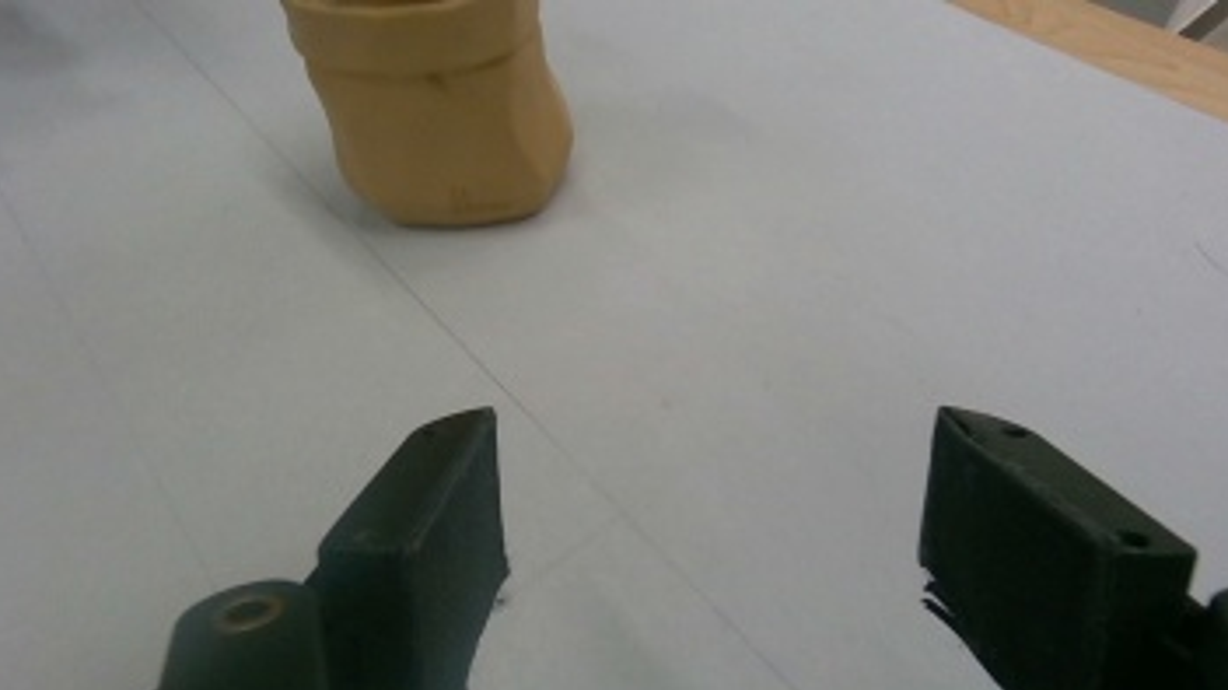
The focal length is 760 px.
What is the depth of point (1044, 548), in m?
0.075
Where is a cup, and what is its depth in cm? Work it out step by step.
Pixel: (435, 106)
Edge pixels: (327, 113), (568, 113)
Size in the image = 568 - 327 = 241 px
True size ~ 7.9 cm
Distance = focal length * true size / size in the image = 760 * 7.9 / 241 = 24.9 cm
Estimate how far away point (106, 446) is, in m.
0.218
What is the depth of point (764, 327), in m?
0.243
